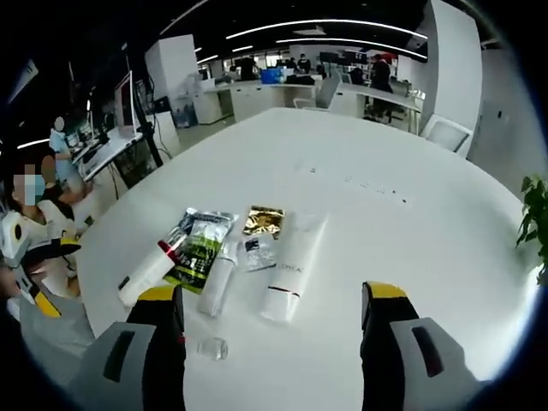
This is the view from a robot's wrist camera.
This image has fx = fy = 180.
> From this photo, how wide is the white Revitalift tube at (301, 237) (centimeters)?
4.4
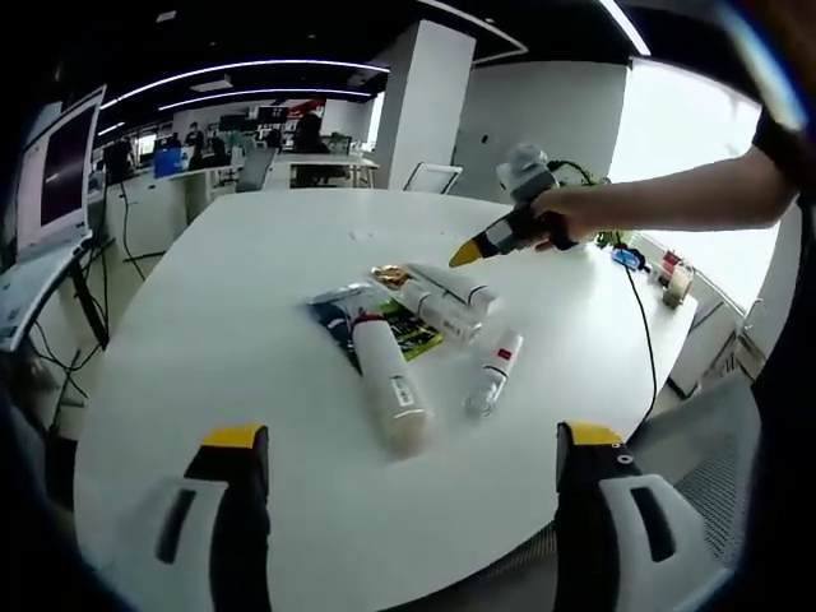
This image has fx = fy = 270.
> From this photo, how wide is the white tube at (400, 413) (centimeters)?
3.8
